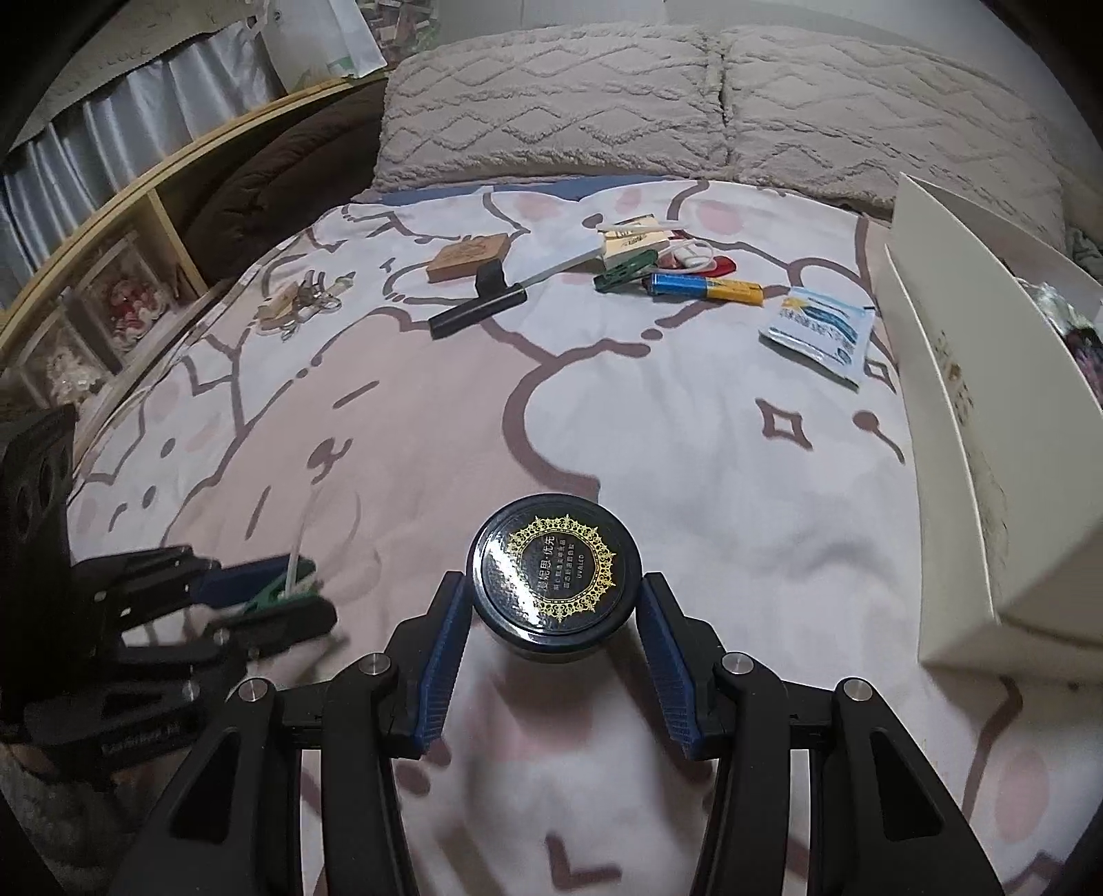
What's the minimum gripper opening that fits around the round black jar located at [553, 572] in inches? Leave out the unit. 1.9
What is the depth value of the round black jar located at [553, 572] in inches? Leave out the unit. 4.4
